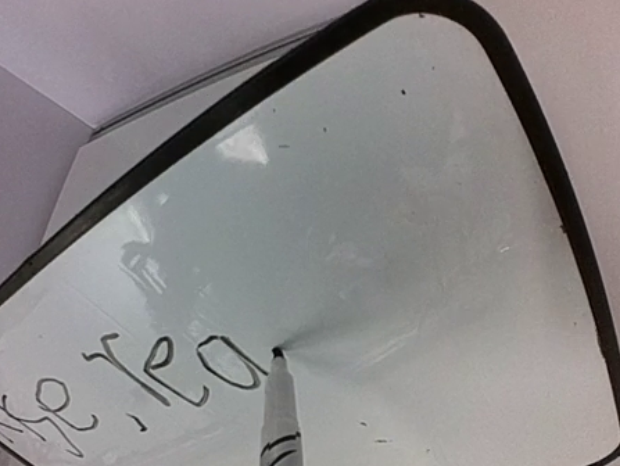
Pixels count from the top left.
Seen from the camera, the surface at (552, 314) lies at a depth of 12.7 centimeters.
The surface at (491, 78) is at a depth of 9.5 centimeters.
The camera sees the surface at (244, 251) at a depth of 12.5 centimeters.
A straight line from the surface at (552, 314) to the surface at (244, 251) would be 9.1 centimeters long.
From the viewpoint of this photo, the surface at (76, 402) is 17.5 centimeters away.
